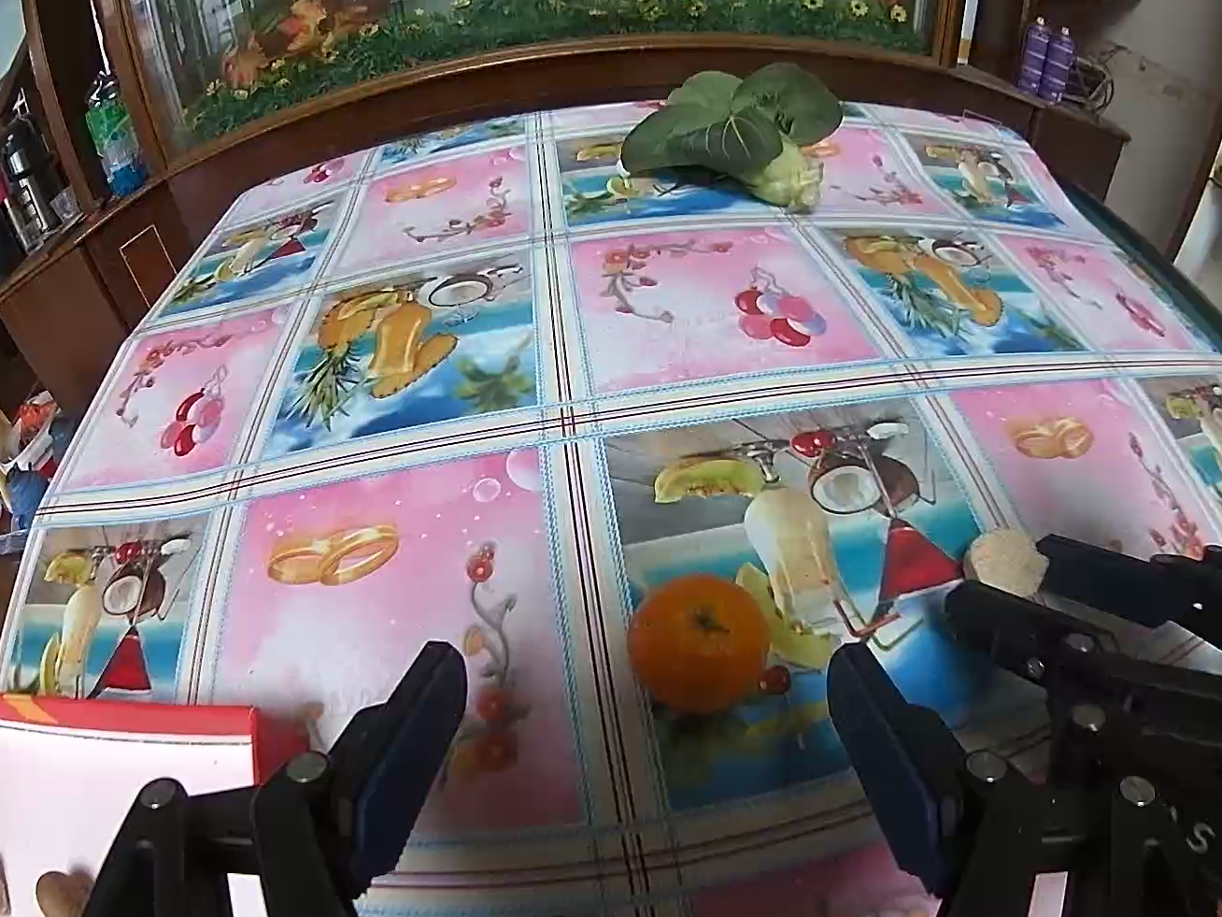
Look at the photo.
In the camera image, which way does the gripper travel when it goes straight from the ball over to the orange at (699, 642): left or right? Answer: left
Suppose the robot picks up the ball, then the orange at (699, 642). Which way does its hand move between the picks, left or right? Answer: left
